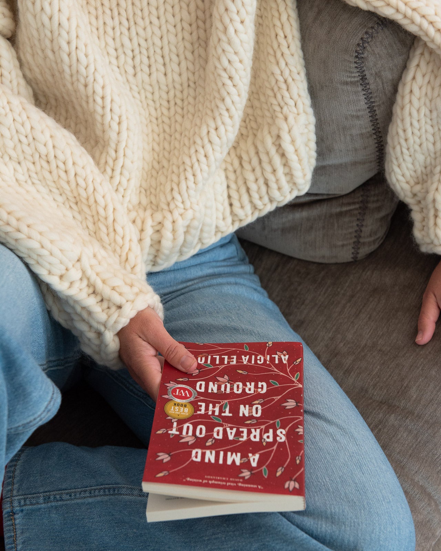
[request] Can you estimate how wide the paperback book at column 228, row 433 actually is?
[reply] Looks like 14.9 centimeters.
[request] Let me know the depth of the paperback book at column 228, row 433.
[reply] The paperback book at column 228, row 433 sits about 59.9 centimeters away.
